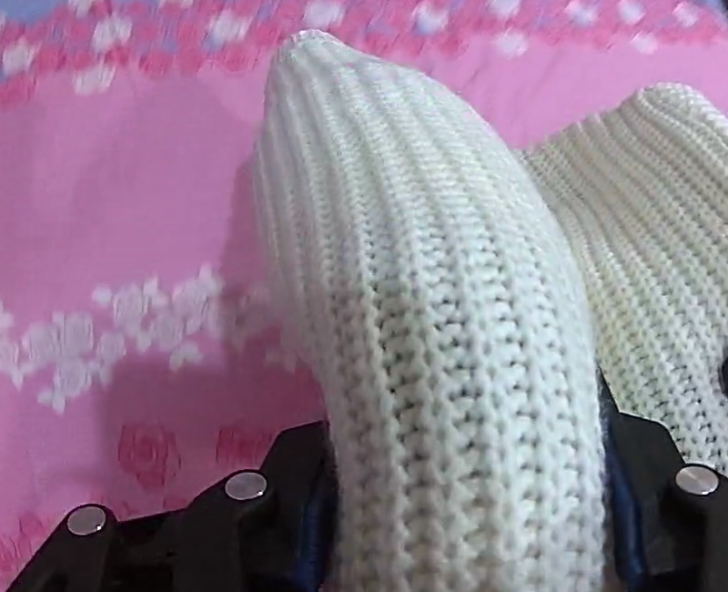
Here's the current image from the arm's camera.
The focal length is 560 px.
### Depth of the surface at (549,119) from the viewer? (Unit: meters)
~0.446 meters

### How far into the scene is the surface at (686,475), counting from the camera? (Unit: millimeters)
~73 millimeters

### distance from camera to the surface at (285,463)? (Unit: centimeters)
~9.2 centimeters

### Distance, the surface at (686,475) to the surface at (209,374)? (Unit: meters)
~0.277 meters

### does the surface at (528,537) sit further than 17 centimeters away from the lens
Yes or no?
no

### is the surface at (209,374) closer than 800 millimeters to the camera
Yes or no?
yes

